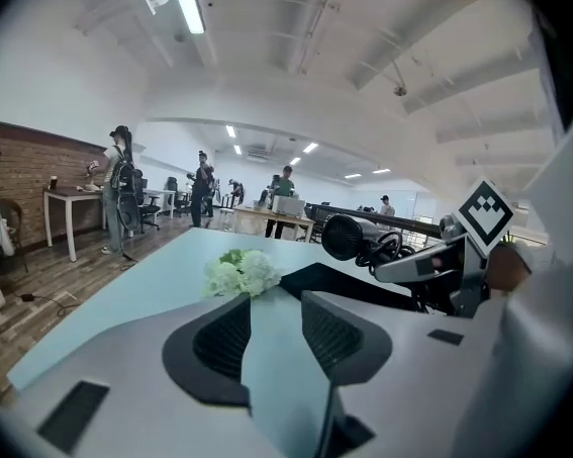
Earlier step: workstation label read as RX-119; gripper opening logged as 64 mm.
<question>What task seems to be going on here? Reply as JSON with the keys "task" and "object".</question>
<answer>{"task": "reaching toward an object on the table, possibly to pick it up", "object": "white and green flowers"}</answer>
<question>Which lies at a shorter distance from the camera: the spot at (350,236) or the surface at (251,117)? Reply in plain English.</question>
<answer>Between the surface at (251,117) and the spot at (350,236), the nearer to the camera turns out to be the spot at (350,236).</answer>
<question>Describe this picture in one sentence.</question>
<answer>A gripper is over a pale blue table with white and green flowers and a black item on it, with robotic equipment to the right and several people standing in a large white room behind.</answer>
<question>In this picture, how far from the camera is the surface at (295,358) in cm? Reply in plain English.</question>
<answer>The camera is separated from the surface at (295,358) by 18.4 centimeters.</answer>
<question>What depth does the camera see the spot at (350,280) at in cm? Reply in plain English.</question>
<answer>The distance from the camera to the spot at (350,280) is 45.8 centimeters.</answer>
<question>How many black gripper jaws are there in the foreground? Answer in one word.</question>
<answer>Two</answer>
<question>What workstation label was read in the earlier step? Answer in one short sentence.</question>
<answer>The workstation label was RX-119.</answer>
